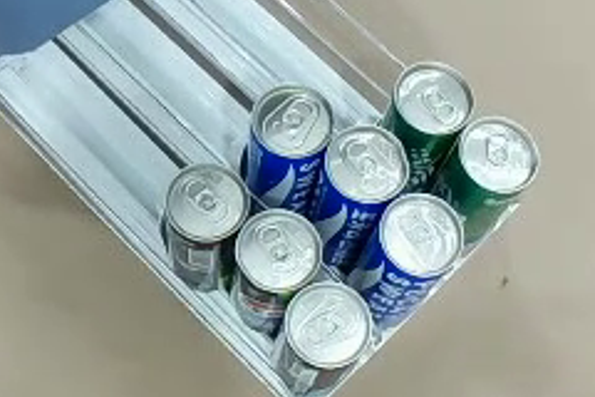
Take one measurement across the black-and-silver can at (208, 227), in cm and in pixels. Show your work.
Physical span ≈ 4.3 cm
Edge pixels: (165, 215), (235, 235)
Apparent span = √((235 − 165)² + (235 − 215)²) = 73 px
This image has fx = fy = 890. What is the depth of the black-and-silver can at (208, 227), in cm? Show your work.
Depth = focal length × physical span ÷ apparent span = 890 × 4.3 ÷ 73 = 52.4 cm
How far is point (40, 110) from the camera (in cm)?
68.1
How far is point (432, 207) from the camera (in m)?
0.521
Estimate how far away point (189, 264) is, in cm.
58.6
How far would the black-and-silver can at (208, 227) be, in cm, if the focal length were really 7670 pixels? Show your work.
Depth = focal length × physical span ÷ apparent span = 7670 × 4.3 ÷ 73 = 451.8 cm
